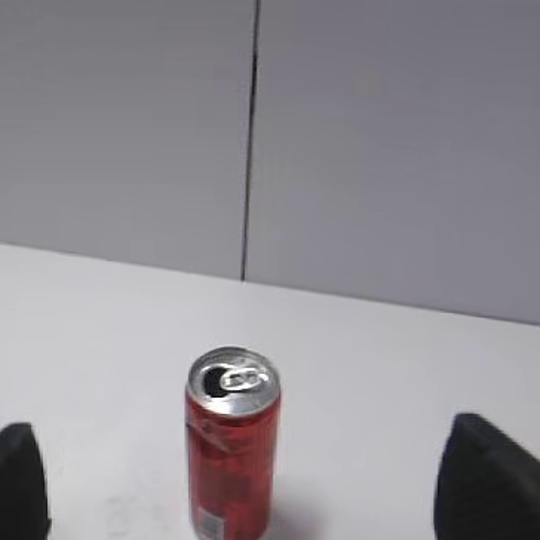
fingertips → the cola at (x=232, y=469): 12 inches.
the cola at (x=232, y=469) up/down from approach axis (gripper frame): 7 inches down.
